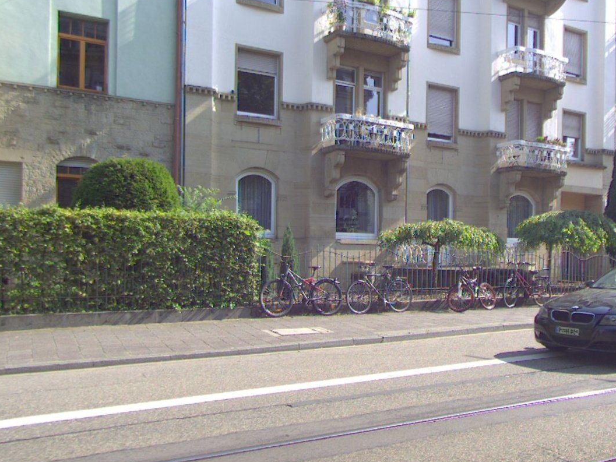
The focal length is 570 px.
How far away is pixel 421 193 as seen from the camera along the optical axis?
20988 millimetres

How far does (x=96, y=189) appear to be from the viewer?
11254 mm

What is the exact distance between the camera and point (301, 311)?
11.7m

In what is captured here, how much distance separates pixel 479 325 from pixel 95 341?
6869mm

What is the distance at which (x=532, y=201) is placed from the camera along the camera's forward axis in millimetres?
23359

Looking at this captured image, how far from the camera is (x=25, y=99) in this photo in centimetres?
1501

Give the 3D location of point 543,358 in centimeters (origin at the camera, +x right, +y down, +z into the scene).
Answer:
(327, 171, 783)

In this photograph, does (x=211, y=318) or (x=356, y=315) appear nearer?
(x=211, y=318)

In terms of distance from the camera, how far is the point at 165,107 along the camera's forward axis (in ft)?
54.5

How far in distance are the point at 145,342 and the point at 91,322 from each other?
1.89 meters

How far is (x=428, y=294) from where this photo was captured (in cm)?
1355

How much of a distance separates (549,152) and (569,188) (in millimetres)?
3375

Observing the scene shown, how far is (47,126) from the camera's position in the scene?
1528 centimetres

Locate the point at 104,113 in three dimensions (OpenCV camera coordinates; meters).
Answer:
(-5.52, -3.07, 15.89)

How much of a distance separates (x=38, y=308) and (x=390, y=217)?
1264 centimetres

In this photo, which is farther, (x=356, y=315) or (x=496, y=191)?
(x=496, y=191)

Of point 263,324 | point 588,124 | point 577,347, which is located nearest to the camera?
point 577,347

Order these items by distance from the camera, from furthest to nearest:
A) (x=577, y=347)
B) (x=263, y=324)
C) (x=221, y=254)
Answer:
1. (x=221, y=254)
2. (x=263, y=324)
3. (x=577, y=347)

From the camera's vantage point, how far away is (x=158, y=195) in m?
11.7

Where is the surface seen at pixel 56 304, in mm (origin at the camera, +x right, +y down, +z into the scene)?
(-4234, 1195, 9839)

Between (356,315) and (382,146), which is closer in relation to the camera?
(356,315)

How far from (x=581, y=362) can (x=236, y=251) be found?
6.51 metres

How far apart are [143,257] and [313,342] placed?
3.62 metres
